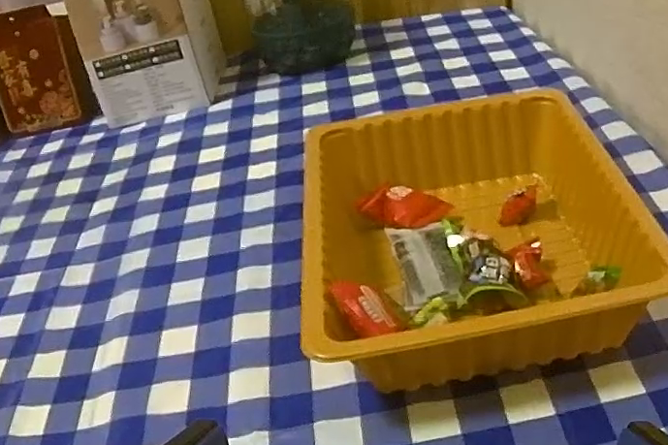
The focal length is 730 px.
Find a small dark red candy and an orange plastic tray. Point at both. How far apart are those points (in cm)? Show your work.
Small dark red candy: pixel (389, 206), depth ≈ 55.2 cm
Orange plastic tray: pixel (470, 153), depth ≈ 59.6 cm
Offset in the image plane ≈ 8.0 cm
Depth offset = 59.6 - 55.2 = 4.4 cm
Distance = √(offset in the image plane² + depth offset²) = √(8.0² + 4.4²) = 9.1 cm
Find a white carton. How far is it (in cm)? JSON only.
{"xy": [142, 17], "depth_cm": 73.4}
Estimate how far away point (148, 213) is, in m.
0.639
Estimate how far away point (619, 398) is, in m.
0.404
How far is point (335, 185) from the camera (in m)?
0.558
